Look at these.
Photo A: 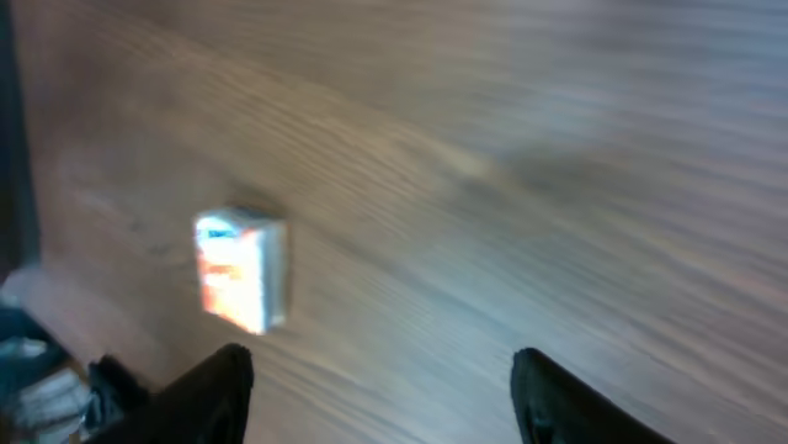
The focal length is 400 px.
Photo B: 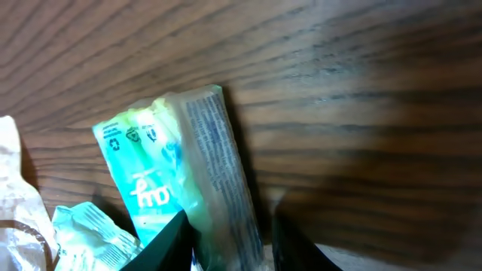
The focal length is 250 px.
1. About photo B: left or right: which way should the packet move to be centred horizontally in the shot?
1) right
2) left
1
